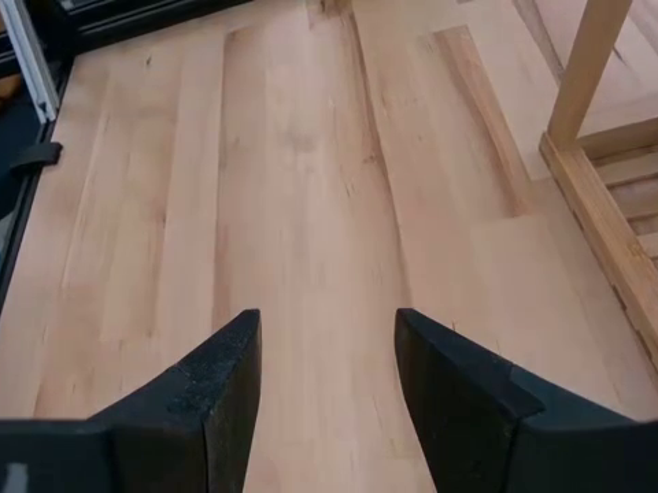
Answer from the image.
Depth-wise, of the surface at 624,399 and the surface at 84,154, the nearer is the surface at 624,399.
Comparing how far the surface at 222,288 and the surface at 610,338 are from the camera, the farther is the surface at 222,288.
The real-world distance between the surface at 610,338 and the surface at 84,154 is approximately 18 inches.
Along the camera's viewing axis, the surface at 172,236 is 14 inches out.
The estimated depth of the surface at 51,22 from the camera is 18 inches.
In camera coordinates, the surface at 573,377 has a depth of 10 inches.
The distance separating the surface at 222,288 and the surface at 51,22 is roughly 16 inches.
